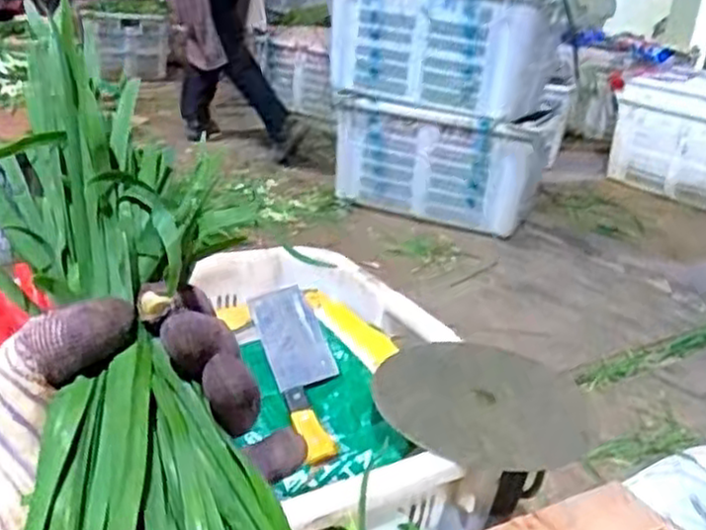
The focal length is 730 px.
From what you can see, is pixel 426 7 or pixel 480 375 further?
pixel 426 7

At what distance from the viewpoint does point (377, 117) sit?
1954 mm

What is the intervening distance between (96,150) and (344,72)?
1742mm

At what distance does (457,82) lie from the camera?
5.959ft

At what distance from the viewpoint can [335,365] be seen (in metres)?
0.784

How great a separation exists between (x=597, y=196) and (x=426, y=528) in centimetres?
192.9

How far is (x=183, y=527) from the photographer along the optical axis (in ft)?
0.785

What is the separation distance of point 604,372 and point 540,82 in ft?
2.732

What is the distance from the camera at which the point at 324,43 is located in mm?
2601

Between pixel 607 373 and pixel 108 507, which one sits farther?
pixel 607 373

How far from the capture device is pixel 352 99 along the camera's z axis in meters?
1.958

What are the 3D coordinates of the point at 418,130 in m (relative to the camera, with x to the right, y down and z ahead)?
(0.172, -0.353, 1.908)

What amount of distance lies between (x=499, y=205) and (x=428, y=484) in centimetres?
140.4

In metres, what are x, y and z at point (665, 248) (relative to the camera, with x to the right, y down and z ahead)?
(0.869, -0.045, 2.026)

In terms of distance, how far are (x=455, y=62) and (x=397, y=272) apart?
1.797 feet

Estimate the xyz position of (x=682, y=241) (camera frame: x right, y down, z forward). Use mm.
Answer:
(941, -66, 2083)

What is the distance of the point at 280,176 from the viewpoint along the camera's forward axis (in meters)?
2.204

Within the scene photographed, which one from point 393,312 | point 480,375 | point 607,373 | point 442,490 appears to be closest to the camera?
point 442,490

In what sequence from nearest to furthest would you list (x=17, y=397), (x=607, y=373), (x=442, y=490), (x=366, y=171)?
(x=17, y=397) → (x=442, y=490) → (x=607, y=373) → (x=366, y=171)

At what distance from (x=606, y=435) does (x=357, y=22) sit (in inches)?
47.34

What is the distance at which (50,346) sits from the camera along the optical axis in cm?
26.4

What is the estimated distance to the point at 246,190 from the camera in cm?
210.0

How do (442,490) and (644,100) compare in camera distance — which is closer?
(442,490)
